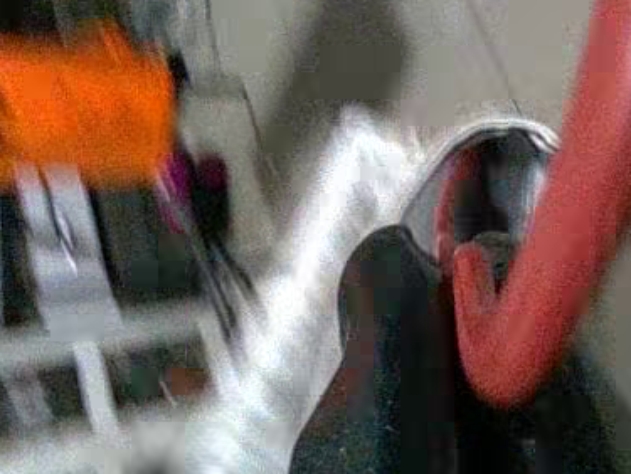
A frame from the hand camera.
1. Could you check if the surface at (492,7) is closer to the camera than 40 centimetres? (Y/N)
N
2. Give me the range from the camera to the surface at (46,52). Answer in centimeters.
80.8 centimetres
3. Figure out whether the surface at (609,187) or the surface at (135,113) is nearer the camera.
the surface at (609,187)
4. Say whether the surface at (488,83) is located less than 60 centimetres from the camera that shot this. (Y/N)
N
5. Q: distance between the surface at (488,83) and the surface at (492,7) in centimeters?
10.6 centimetres
